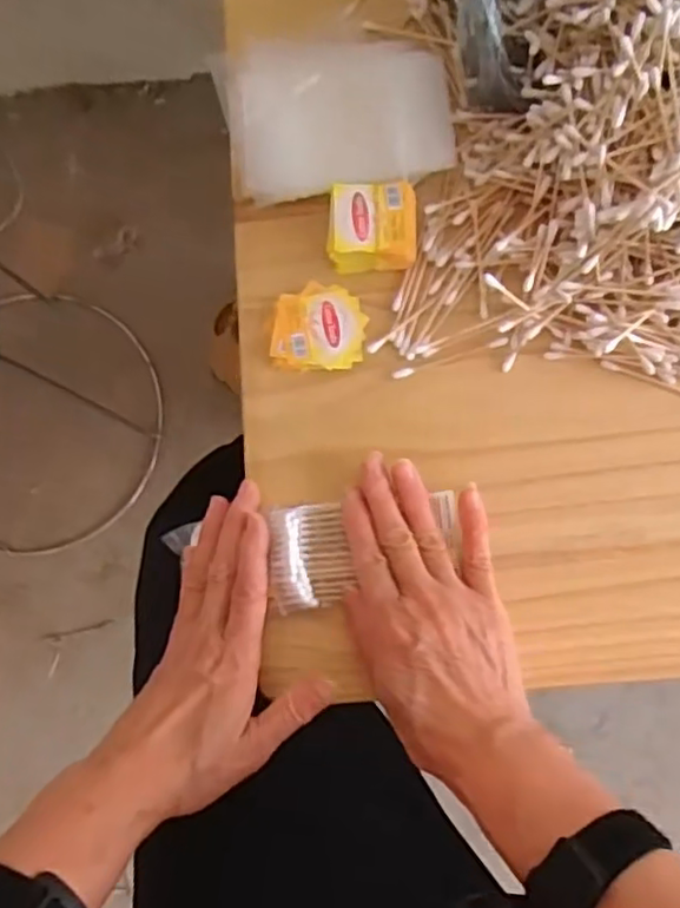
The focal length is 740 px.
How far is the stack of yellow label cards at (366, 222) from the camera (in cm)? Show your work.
Opposite edges: (372, 183), (372, 271)
Physical span ~ 5.2 cm
Span in the image = 271 - 183 = 88 px
Depth = focal length * physical span / span in the image = 740 * 5.2 / 88 = 43.7 cm
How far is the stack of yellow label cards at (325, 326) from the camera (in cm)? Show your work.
Opposite edges: (271, 326), (366, 326)
Physical span ~ 5.7 cm
Span in the image = 366 - 271 = 95 px
Depth = focal length * physical span / span in the image = 740 * 5.7 / 95 = 44.4 cm
